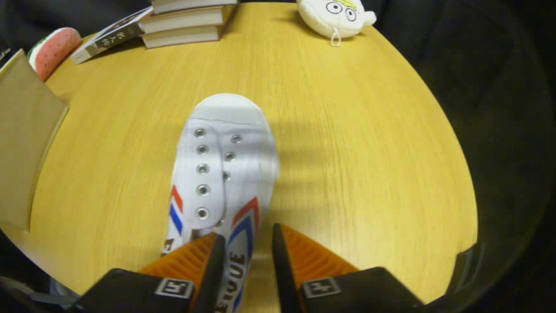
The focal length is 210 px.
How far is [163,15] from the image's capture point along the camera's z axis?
24.7 centimetres

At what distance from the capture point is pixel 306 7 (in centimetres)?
29.2

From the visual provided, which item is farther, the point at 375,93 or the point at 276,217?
the point at 375,93

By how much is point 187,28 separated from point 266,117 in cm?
26.2

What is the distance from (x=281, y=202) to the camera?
187 millimetres

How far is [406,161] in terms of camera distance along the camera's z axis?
21.6 cm

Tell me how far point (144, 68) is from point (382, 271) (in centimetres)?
41.5

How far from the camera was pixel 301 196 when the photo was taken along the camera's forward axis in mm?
191

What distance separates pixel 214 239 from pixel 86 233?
179 millimetres

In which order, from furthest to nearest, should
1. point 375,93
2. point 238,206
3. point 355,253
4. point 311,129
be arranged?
point 375,93 > point 311,129 > point 355,253 > point 238,206

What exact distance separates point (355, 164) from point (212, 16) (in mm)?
341

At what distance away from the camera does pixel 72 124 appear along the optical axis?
21.8cm

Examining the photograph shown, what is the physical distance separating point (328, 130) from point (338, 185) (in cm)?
7.2

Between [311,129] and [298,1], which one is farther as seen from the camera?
[298,1]

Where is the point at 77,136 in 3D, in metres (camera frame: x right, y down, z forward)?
(-0.297, -0.029, 0.208)

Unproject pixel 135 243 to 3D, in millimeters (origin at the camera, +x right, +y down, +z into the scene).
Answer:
(-134, 101, 155)

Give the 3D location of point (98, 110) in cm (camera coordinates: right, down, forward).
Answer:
(-27.6, -8.0, 23.3)

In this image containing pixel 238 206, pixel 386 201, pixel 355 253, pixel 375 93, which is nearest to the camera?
pixel 238 206

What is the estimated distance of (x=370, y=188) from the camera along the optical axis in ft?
0.649

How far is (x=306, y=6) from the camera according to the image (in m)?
0.291

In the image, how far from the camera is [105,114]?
0.228m

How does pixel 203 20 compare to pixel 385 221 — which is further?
pixel 203 20

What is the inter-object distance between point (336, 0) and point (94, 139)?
0.478 meters
